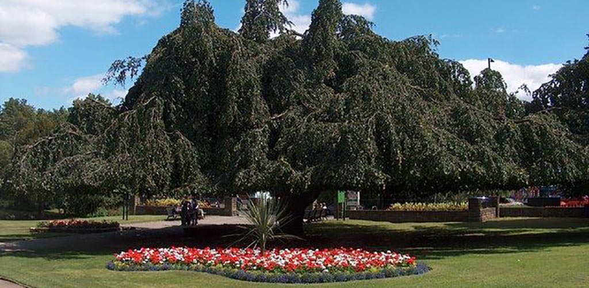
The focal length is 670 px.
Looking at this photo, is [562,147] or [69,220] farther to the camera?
[69,220]

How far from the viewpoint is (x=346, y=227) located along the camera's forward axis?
29.5 meters

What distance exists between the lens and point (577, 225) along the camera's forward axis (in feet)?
91.1

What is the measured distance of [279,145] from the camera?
1750 cm

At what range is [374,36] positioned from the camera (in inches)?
806

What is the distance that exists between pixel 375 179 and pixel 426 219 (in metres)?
18.2

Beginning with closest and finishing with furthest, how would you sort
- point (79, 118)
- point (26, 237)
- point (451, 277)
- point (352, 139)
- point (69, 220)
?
point (451, 277) < point (352, 139) < point (79, 118) < point (26, 237) < point (69, 220)

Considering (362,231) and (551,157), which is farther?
(362,231)

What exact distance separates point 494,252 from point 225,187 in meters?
7.03

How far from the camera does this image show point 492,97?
2191cm

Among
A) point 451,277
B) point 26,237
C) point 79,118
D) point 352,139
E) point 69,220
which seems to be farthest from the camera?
point 69,220

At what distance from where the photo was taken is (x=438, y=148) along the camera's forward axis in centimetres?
1606

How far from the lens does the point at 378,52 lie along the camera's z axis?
65.6 feet

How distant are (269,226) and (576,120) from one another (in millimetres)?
11778

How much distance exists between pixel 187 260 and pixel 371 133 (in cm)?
550

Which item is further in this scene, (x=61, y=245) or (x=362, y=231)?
(x=362, y=231)

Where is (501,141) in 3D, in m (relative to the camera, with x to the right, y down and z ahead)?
(5.55, -0.05, 17.91)

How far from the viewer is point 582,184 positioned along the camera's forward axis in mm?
21984

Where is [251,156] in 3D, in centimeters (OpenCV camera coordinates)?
(-110, 33, 1717)

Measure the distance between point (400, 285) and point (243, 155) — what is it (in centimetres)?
738

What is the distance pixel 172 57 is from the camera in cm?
1880

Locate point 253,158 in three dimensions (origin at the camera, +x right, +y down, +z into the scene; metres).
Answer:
(-1.04, 0.38, 17.12)

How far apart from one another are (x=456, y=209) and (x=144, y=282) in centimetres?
2404
